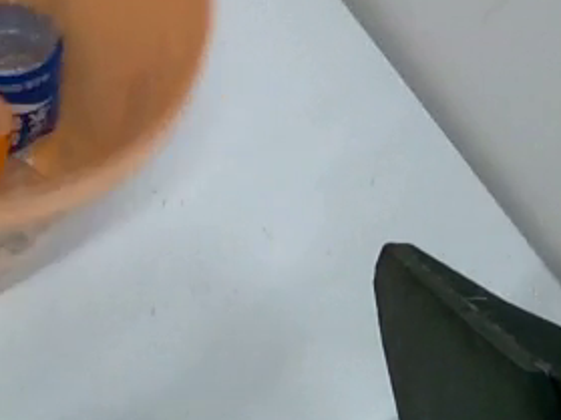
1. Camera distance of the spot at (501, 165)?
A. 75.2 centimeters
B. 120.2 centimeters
A. 75.2 centimeters
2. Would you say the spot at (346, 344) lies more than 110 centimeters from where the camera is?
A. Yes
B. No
B. No
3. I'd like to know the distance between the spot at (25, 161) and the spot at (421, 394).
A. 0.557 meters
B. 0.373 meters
B. 0.373 meters
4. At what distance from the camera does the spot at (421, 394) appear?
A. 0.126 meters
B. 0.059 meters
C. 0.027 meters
A. 0.126 meters
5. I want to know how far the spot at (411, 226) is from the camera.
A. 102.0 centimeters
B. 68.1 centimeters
B. 68.1 centimeters
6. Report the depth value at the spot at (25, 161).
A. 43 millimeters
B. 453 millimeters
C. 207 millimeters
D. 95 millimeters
B. 453 millimeters
